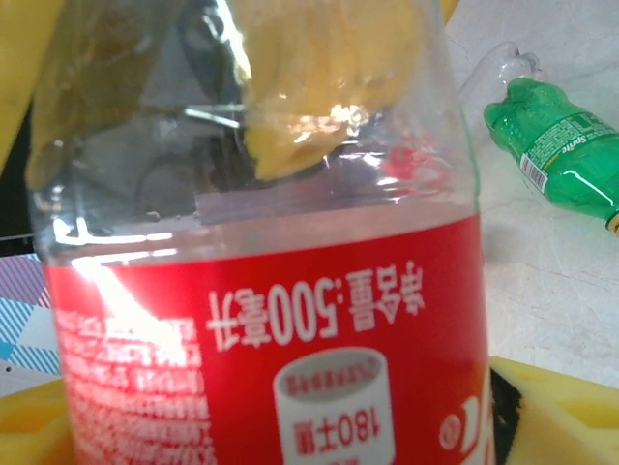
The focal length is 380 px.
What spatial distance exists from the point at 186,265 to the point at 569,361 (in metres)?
0.307

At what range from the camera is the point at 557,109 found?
283 mm

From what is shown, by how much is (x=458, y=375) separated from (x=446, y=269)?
0.018m

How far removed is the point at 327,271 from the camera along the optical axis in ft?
0.182

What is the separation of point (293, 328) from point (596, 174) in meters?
0.285

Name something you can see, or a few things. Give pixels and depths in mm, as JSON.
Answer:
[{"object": "red label", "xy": [271, 369], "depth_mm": 54}, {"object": "green bottle", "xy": [556, 156], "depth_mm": 268}]

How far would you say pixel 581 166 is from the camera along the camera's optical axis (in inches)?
10.11

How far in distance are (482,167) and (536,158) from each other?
0.323 feet

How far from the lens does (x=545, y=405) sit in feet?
0.215

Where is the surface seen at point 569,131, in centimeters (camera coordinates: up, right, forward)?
(7.3, 18.8, 26.8)

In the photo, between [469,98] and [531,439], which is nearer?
[531,439]

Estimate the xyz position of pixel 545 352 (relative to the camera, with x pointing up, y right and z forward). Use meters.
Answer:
(-0.088, 0.179, 0.280)

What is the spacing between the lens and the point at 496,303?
12.61 inches

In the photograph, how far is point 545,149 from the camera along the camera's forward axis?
0.904 ft

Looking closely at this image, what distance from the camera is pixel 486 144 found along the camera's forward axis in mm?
387

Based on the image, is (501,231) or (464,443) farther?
(501,231)

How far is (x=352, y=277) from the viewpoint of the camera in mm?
56

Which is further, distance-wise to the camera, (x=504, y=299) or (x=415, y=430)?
(x=504, y=299)
